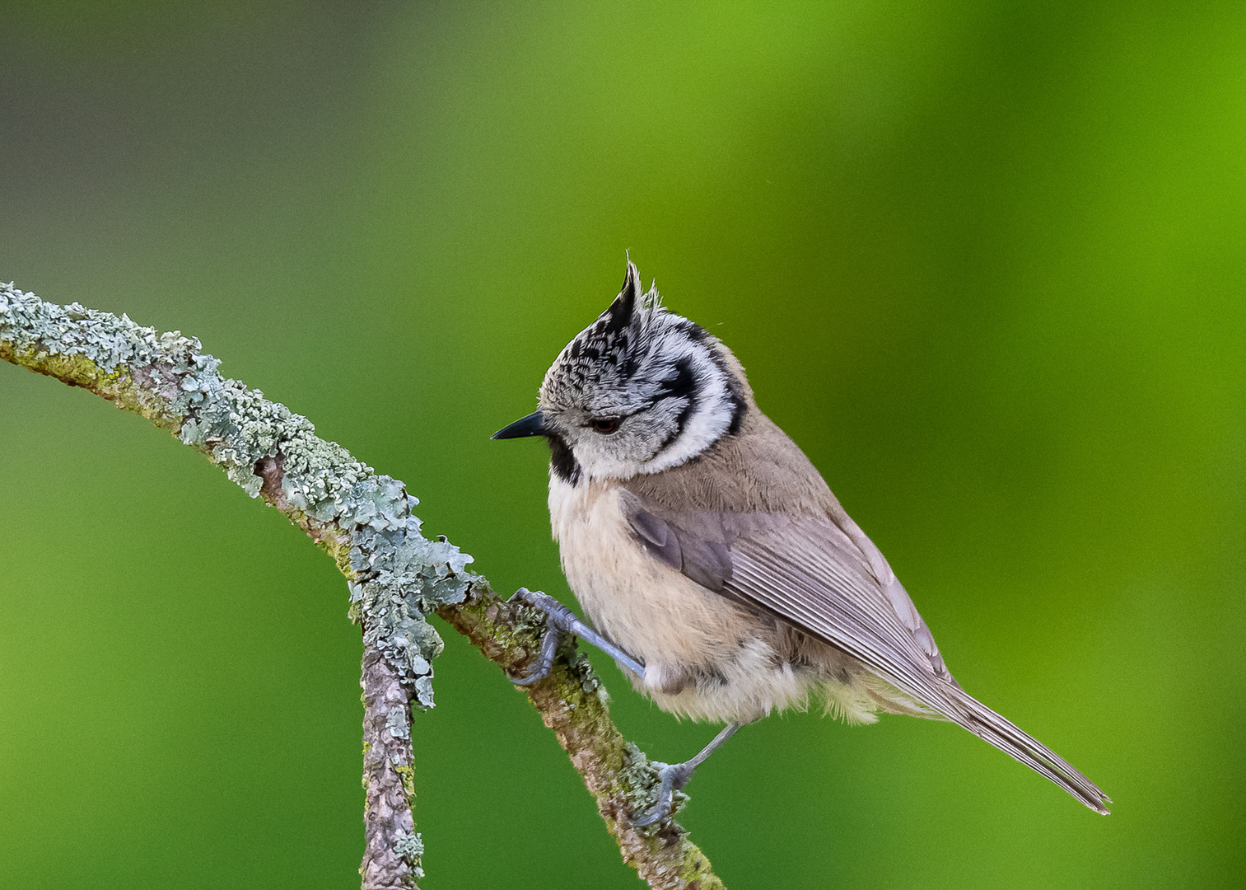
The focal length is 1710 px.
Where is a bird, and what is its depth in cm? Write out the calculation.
Location: (721, 551)
Edges: (553, 367), (1095, 810)
Span in pixels = √((1095 − 553)² + (810 − 367)²) = 700 px
Physical span ≈ 10.0 cm
Depth = focal length × physical span / span in pixels = 1710 × 10.0 / 700 = 24.4 cm
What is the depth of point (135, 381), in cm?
19.6
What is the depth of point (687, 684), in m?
0.242
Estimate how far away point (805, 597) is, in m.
0.239
